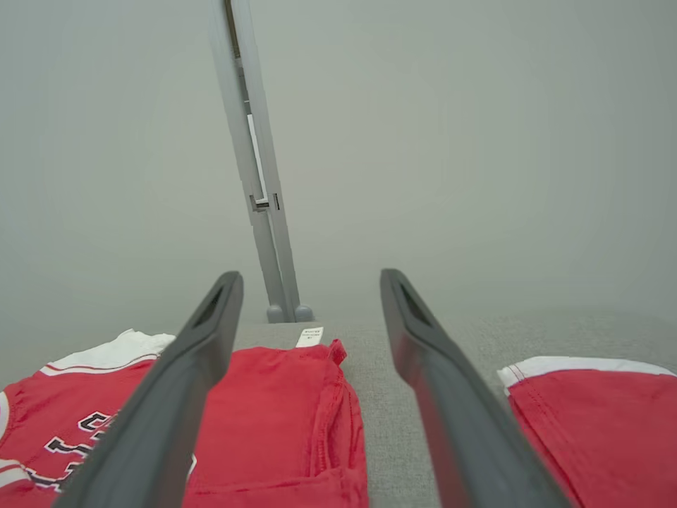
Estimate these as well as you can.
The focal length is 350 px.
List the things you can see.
red and white garments, grey surface, grey metal post, gripper fingers, white tag
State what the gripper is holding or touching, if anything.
The gripper doesn't appear to be holding anything.
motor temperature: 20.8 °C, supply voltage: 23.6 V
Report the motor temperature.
The motor temperature is 20.8 °C.
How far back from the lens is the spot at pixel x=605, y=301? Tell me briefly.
75.5 cm, roughly.
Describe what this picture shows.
A gripper's two grey fingers are open above a grey surface with red and white garments on it, in front of a plain pale wall or panel with a grey metal post.
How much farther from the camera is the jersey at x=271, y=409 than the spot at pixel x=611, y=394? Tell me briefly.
About 4.9 cm further away.
